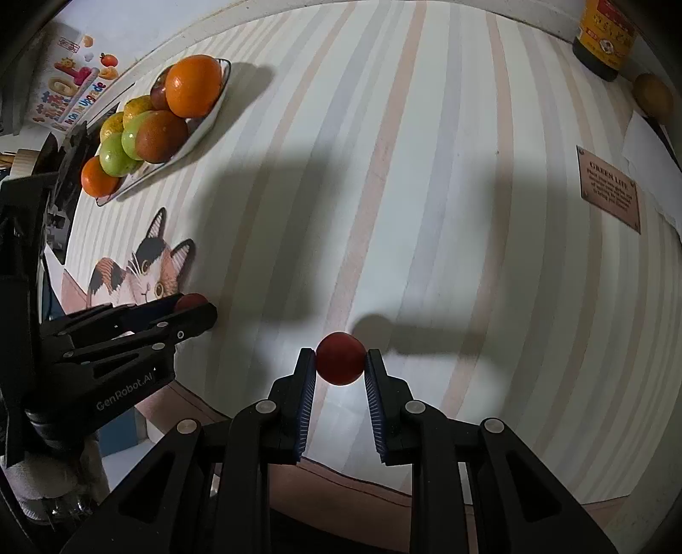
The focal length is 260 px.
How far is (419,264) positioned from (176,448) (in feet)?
0.471

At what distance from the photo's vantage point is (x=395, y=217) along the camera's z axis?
0.501ft

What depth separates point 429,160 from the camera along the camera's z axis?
5.85 inches

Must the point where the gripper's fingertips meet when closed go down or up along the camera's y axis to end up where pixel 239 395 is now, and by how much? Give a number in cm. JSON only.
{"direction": "down", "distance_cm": 4.2}

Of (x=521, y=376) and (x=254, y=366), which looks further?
(x=254, y=366)

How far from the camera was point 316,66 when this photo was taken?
7.07 inches

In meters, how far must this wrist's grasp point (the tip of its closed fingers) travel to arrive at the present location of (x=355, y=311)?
0.037

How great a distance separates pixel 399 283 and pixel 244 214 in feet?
0.404

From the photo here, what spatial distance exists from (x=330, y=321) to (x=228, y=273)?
0.285 feet

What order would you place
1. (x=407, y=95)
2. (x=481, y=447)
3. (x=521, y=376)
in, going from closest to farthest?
(x=481, y=447) < (x=521, y=376) < (x=407, y=95)

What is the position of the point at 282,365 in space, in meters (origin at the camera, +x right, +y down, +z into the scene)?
(-0.037, 0.050, 0.167)

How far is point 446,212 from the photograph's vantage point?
0.144m

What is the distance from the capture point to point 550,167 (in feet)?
0.406

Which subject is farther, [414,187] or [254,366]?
[254,366]

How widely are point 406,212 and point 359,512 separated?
0.700 ft

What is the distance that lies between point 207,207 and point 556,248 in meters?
0.262

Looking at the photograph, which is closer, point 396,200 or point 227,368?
point 396,200

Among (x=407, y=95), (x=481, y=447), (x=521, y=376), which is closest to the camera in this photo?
(x=481, y=447)

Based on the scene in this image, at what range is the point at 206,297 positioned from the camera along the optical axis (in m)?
0.189

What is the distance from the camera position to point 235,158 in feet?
0.631

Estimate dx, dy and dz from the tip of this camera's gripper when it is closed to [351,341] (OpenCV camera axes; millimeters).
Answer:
(5, -12, -9)

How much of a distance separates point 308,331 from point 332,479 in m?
0.108

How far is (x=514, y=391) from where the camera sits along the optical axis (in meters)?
0.125

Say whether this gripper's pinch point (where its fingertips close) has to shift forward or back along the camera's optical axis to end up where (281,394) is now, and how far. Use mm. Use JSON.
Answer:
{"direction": "back", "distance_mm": 44}

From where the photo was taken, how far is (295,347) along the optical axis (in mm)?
165

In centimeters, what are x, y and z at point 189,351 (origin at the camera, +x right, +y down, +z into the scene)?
(-12.6, 5.2, 19.2)

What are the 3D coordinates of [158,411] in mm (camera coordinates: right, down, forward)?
(-186, 125, 203)
